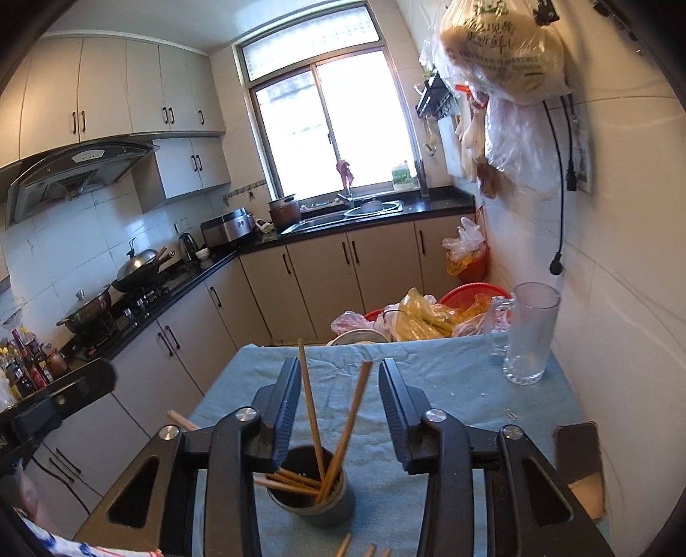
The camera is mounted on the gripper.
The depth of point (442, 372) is 424 mm.
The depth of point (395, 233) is 1326 mm.
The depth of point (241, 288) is 1606 mm.
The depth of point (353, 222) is 1353 mm.
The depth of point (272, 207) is 1757 mm.
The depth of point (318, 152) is 1799 mm.
